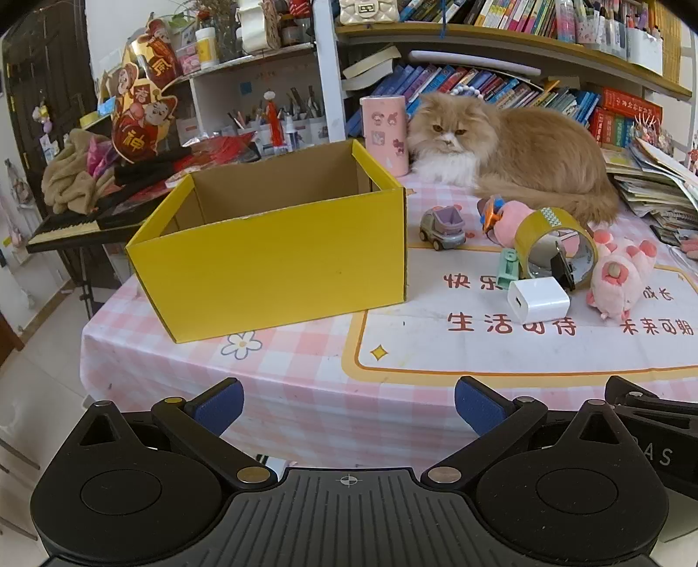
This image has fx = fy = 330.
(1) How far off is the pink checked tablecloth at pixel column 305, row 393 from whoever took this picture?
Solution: The pink checked tablecloth at pixel column 305, row 393 sits about 0.255 m away.
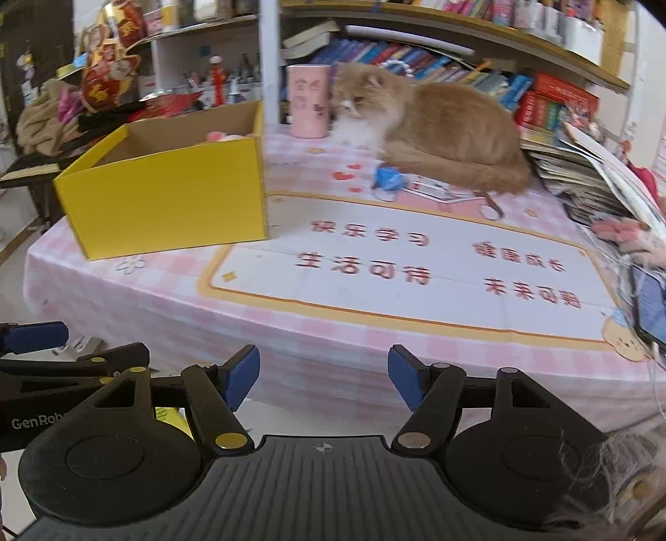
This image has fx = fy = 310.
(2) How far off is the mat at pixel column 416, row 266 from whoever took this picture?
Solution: The mat at pixel column 416, row 266 sits about 0.314 m away.
